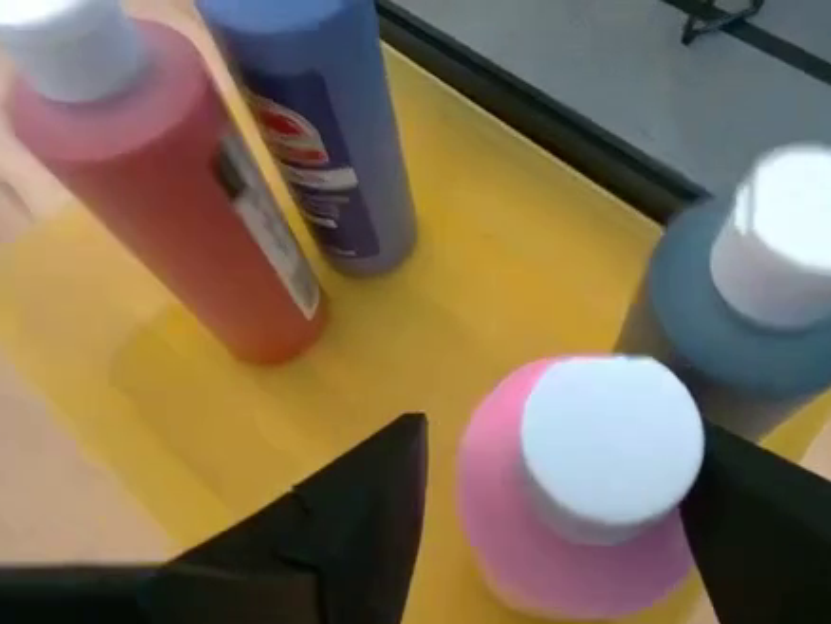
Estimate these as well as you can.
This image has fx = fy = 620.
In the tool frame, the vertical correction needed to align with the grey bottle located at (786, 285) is 2.6 cm up.
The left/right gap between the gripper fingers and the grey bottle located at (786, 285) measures 4.1 cm to the right.
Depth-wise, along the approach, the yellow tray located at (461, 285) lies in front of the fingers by 18.2 cm.
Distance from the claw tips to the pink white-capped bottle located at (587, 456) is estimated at 2.2 cm.
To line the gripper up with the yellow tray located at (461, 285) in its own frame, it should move 2.8 cm to the left and 2.3 cm down.
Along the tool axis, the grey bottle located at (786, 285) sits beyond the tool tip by 1.0 cm.
